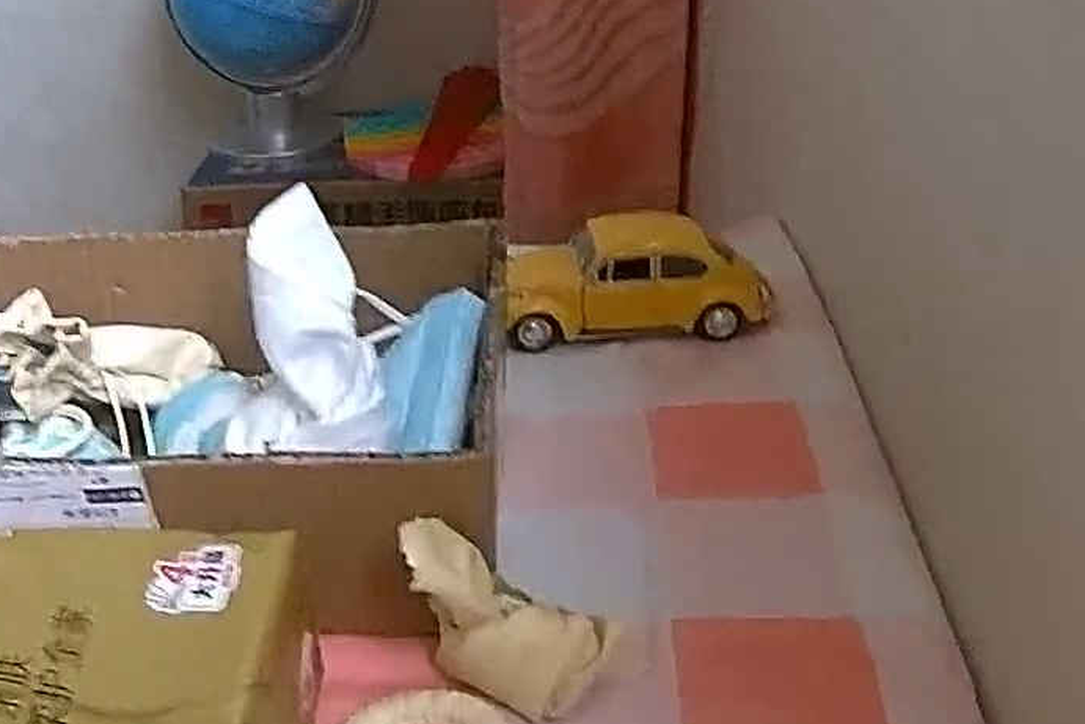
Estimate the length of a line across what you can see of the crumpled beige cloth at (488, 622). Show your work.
True size ≈ 3.0 cm
Endpoints: (453, 681), (512, 585)
Apparent size = sqrt((512 - 453)^2 + (681 - 585)^2) = 113 px
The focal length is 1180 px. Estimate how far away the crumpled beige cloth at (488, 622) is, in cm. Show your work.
Distance = focal length * true size / apparent size = 1180 * 3.0 / 113 = 31.3 cm
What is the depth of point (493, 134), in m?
1.148
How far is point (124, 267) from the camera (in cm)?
40.2
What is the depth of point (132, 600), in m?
0.256
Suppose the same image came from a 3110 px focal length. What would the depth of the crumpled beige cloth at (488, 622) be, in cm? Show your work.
Distance = focal length * true size / apparent size = 3110 * 3.0 / 113 = 82.6 cm
